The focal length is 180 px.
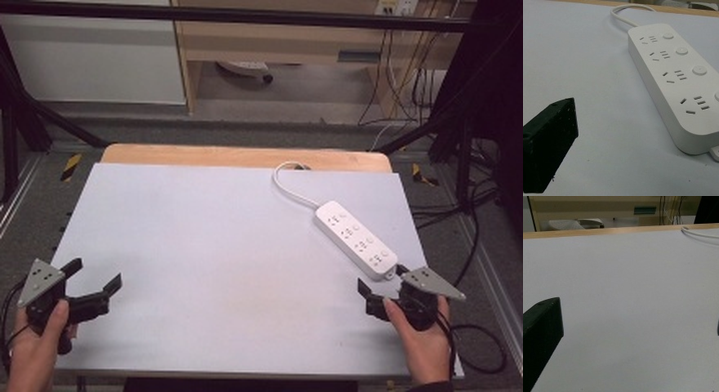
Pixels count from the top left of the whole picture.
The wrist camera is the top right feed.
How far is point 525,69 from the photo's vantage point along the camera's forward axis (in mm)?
272

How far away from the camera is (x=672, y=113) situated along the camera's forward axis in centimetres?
15.2

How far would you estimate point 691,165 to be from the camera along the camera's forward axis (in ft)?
0.477

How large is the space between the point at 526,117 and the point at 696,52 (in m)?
0.209

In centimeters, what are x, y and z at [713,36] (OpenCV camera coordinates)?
(16.1, -10.7, 29.3)

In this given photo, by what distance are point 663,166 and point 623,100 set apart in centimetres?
8.7

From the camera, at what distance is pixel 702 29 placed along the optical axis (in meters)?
0.312

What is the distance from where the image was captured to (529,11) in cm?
45.7

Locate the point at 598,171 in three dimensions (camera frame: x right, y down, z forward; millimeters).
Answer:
(-19, 62, 152)

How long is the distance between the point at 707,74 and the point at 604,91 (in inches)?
4.72

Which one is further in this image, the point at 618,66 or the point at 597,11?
the point at 597,11

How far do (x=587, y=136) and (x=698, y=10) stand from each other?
1.416 feet

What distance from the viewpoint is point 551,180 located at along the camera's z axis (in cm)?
15.1

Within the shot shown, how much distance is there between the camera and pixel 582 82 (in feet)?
0.779

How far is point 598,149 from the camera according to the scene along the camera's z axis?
166mm

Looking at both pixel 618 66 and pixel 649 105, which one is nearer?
pixel 649 105

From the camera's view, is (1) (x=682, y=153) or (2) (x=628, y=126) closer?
(1) (x=682, y=153)
